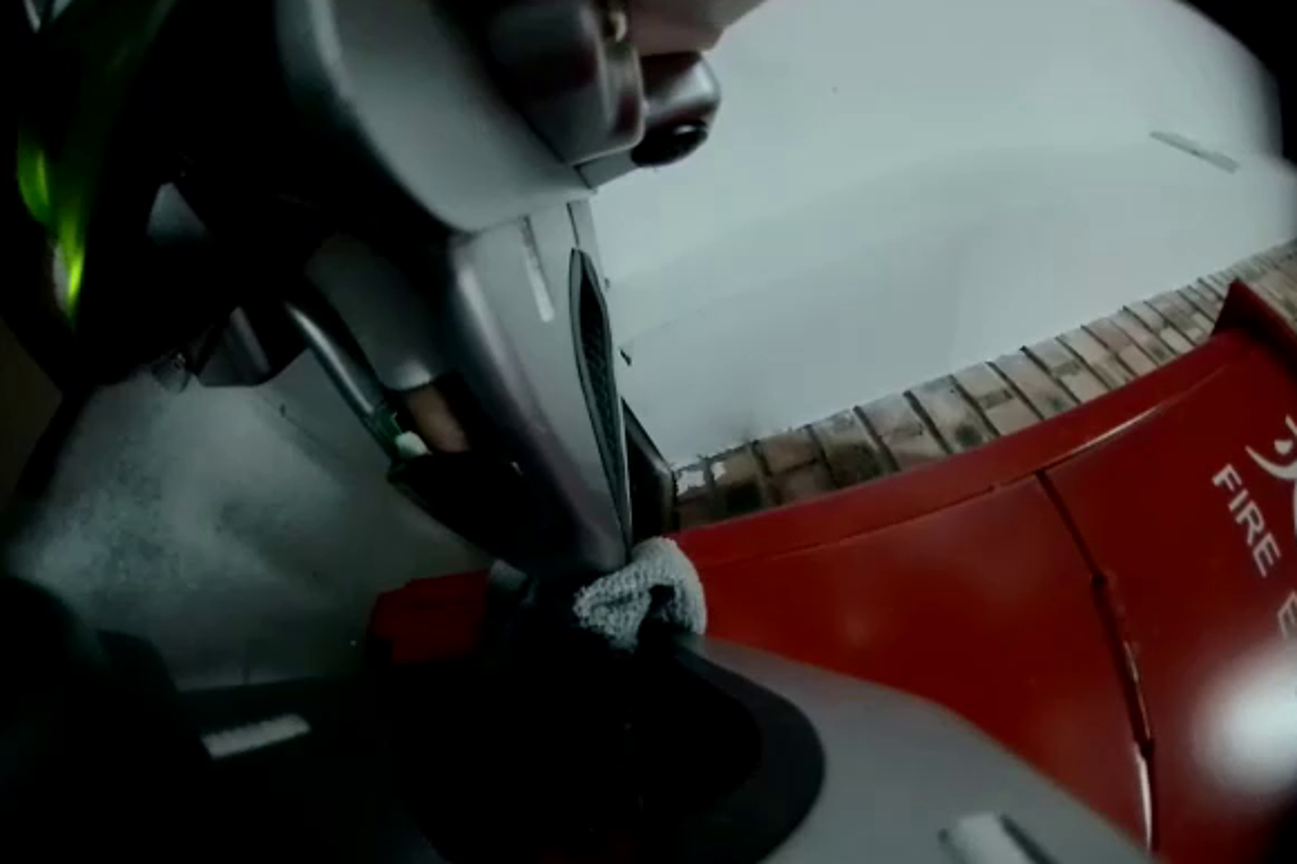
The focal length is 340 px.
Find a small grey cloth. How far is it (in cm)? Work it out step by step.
Position in the image: (637, 588)
Endpoints: (571, 611), (699, 581)
Size in pixels = √((699 − 571)² + (611 − 581)²) = 131 px
Physical size ≈ 3.3 cm
Distance = focal length × physical size / size in pixels = 340 × 3.3 / 131 = 8.6 cm
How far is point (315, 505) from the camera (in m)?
0.181
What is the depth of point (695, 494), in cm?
38.0
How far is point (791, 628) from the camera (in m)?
0.086
